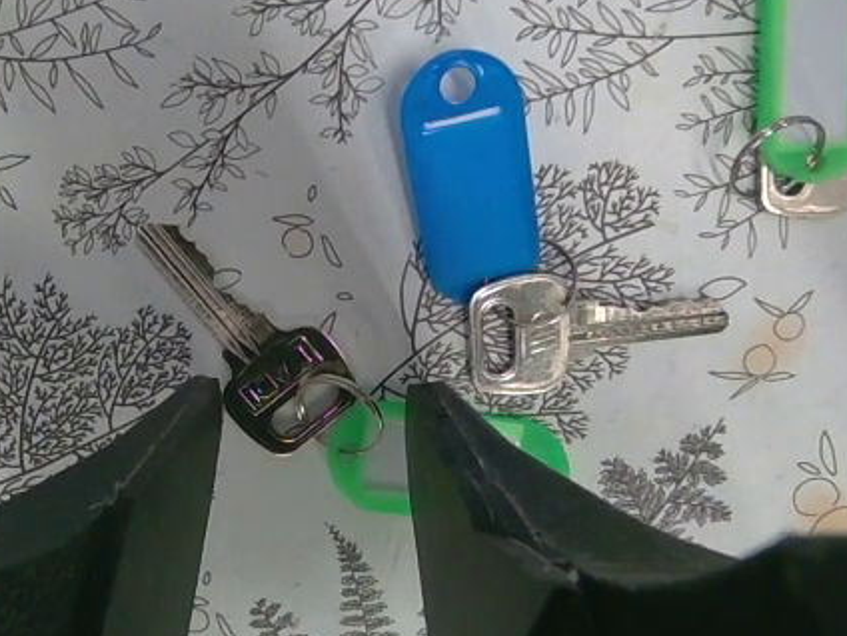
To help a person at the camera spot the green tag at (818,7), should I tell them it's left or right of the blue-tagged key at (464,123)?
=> right
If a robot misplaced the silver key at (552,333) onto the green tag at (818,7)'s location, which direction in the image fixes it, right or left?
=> left
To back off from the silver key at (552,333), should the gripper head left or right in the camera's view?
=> left
